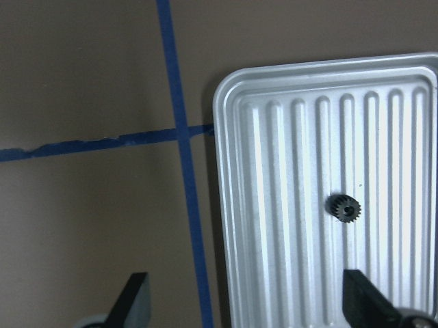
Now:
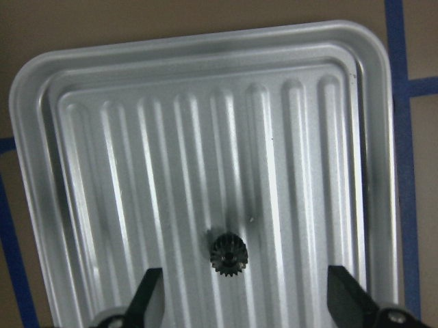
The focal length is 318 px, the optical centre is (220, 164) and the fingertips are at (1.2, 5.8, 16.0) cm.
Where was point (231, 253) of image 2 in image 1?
[348, 207]
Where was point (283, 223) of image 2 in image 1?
[382, 187]
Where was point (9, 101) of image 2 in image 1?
[213, 101]
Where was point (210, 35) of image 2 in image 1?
[343, 60]
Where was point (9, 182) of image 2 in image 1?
[195, 156]
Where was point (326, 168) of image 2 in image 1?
[414, 150]
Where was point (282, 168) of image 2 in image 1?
[384, 150]
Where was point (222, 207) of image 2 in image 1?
[340, 176]
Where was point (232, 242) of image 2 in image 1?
[348, 200]
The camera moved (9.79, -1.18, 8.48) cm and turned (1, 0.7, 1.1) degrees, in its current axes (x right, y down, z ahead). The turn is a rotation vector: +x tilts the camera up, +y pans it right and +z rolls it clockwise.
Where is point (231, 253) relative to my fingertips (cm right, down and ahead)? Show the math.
Match in image 1: (348, 207)
Lens distortion: small
Corrected for the turn = (348, 207) rotated by (-1, -0.7, -1.1) degrees = (345, 210)
Parallax in x = 345 − 231 = 114 px
Pixels from centre = 345 − 220 = 125 px
Depth = (focal length × move right − pixels from centre × move ahead) ÷ parallax = (318 × 9.79 − 125 × 8.48) ÷ 114 = (3113.22 − 1060) ÷ 114 = 2053.22 ÷ 114 = 18.0 cm
Right of the camera = (x − centre x) × depth ÷ focal length = (231 − 220) × 18.0 ÷ 318 = 0.6 cm
Down from the camera = (y − centre y) × depth ÷ focal length = (253 − 164) × 18.0 ÷ 318 = 5.0 cm
From the fingertips = (right, down, depth) − fingertips = (0.6, 5.0, 18.0) − (1.2, 5.8, 16.0) = (-0.6, -0.8, 2.0) cm
Between the fingers? no
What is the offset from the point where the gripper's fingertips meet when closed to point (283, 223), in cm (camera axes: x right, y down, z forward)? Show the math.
Match in image 1: (382, 187)
Lens distortion: small
Corrected for the turn = (382, 187) rotated by (-1, -0.7, -1.1) degrees = (378, 189)
Parallax in x = 378 − 283 = 95 px
Pixels from centre = 378 − 220 = 158 px
Depth = (focal length × move right − pixels from centre × move ahead) ÷ parallax = (318 × 9.79 − 158 × 8.48) ÷ 95 = (3113.22 − 1339.84) ÷ 95 = 1773.38 ÷ 95 = 18.7 cm
Right of the camera = (x − centre x) × depth ÷ focal length = (283 − 220) × 18.7 ÷ 318 = 3.7 cm
Down from the camera = (y − centre y) × depth ÷ focal length = (223 − 164) × 18.7 ÷ 318 = 3.5 cm
From the fingertips = (right, down, depth) − fingertips = (3.7, 3.5, 18.7) − (1.2, 5.8, 16.0) = (2.5, -2.3, 2.7) cm
Between the fingers? no
